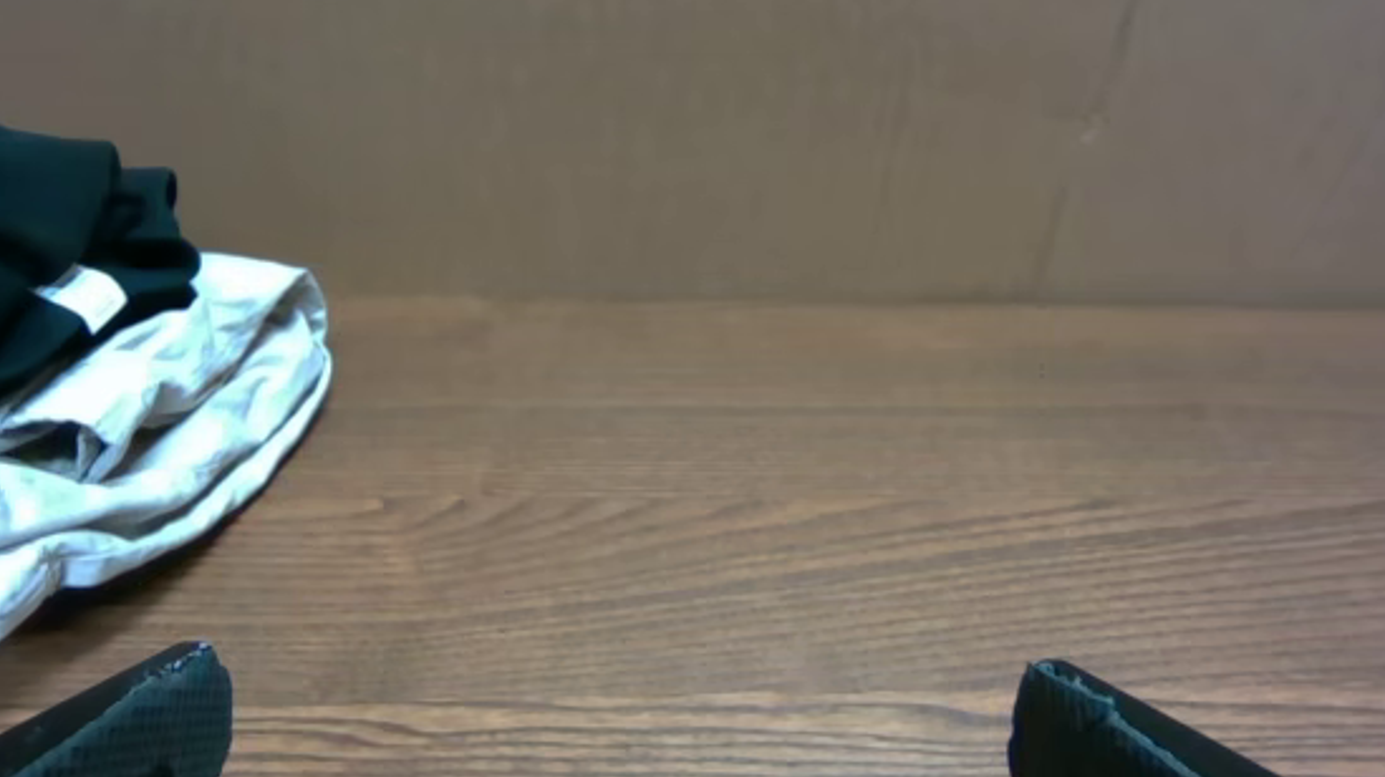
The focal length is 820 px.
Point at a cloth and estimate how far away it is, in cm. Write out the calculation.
Position in the image: (97, 470)
Edges: (27, 393), (126, 572)
Span in pixels = √((126 − 27)² + (572 − 393)²) = 205 px
Actual span ≈ 7.7 cm
Depth = focal length × actual span ÷ span in pixels = 820 × 7.7 ÷ 205 = 30.8 cm
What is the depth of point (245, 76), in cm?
51.7
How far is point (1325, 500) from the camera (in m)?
0.43
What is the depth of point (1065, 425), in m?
0.49
